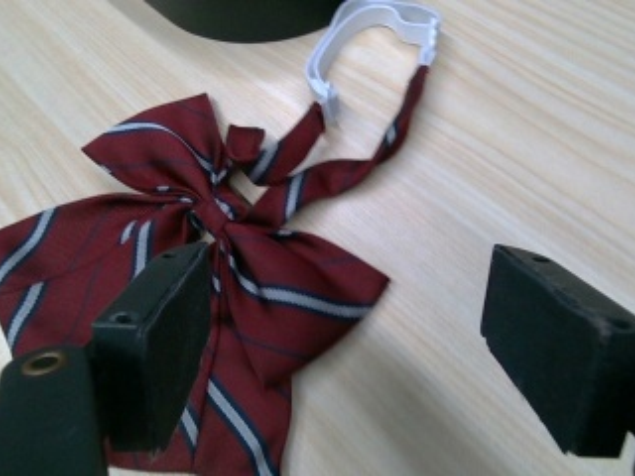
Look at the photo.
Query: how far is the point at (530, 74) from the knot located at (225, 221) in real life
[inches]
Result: 5.8 in.
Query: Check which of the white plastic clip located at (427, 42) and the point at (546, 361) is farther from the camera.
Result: The white plastic clip located at (427, 42).
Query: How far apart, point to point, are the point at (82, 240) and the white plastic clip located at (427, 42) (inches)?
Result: 6.7 in.
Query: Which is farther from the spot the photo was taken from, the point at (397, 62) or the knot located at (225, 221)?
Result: The point at (397, 62).
